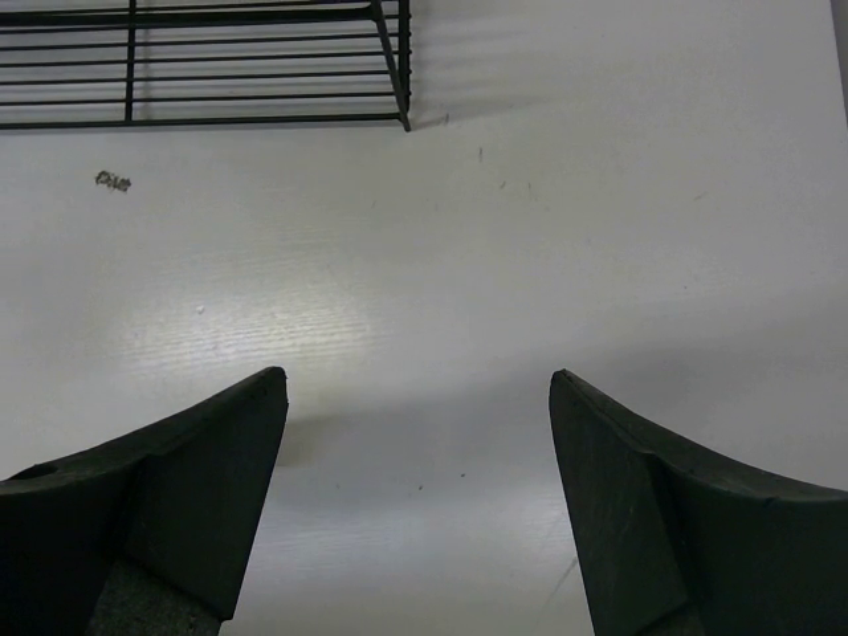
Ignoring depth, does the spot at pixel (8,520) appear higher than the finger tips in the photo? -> No.
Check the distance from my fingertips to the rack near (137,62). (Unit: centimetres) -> From the end effector fingertips to the rack near (137,62) it is 39.8 cm.
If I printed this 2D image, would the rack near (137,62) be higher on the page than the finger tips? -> Yes.
